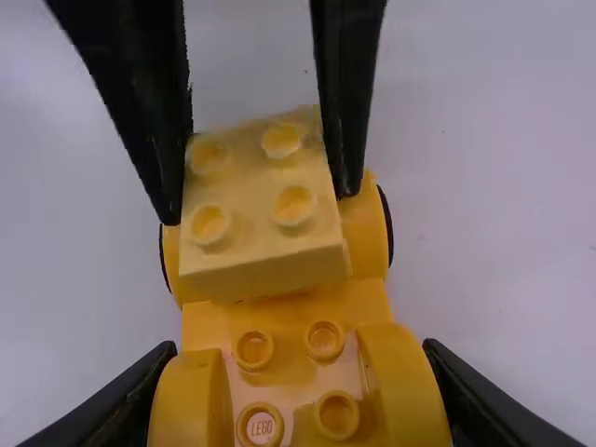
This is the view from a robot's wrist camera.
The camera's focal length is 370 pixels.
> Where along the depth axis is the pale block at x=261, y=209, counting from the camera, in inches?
2.8 inches.
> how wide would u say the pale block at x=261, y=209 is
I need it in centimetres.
3.1 centimetres or so.
